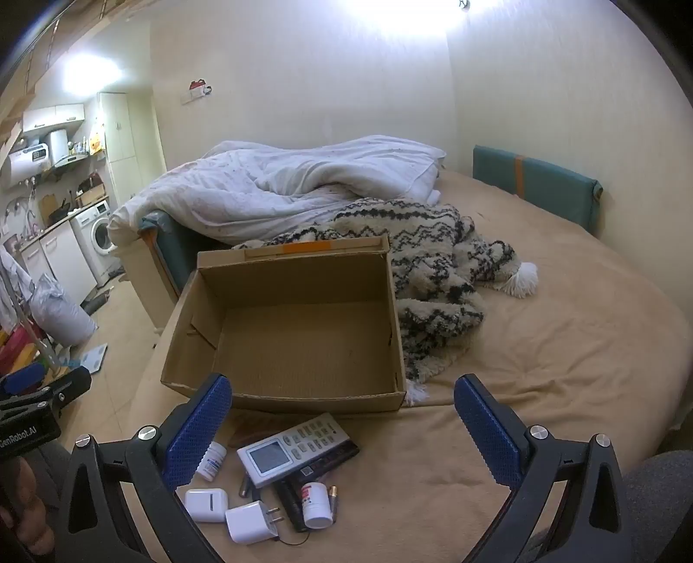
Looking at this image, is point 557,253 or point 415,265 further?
point 557,253

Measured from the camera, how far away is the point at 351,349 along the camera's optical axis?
1.235 feet

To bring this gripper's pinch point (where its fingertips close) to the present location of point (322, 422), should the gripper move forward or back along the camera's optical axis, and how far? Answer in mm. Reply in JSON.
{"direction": "forward", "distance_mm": 162}

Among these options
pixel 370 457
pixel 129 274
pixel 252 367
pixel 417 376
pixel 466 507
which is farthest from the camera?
pixel 129 274

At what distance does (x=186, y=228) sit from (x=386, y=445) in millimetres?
741

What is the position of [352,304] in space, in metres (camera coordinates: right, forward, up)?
(0.013, 0.422, -0.006)

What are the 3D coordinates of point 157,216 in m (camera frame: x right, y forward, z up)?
(-0.481, 0.538, 0.217)

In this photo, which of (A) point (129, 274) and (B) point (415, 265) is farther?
(A) point (129, 274)

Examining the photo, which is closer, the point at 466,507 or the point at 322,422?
the point at 466,507

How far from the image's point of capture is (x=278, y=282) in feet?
1.269

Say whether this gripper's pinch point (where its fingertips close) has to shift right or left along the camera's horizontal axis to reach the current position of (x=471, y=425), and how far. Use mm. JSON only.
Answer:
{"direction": "right", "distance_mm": 47}

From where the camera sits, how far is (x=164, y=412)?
31.7cm

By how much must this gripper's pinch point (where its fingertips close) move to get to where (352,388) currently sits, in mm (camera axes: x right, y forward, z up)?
(9, 210, -79)

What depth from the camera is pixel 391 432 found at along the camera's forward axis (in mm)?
287

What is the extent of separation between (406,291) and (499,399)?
220 mm

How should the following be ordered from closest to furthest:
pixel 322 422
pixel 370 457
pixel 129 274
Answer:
1. pixel 370 457
2. pixel 322 422
3. pixel 129 274

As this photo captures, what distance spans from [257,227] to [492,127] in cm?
150.2

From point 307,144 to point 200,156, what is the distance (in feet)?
2.491

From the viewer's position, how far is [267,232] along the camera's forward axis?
0.697 metres

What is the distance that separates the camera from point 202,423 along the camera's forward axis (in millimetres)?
79

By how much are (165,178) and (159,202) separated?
0.400m

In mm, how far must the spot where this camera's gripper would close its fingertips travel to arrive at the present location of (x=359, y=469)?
195

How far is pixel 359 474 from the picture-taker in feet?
0.813

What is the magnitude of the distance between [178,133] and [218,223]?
1.442m

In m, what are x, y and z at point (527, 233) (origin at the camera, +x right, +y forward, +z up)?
(0.602, 0.709, 0.221)

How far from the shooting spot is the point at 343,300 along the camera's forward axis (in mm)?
420

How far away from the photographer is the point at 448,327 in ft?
1.103
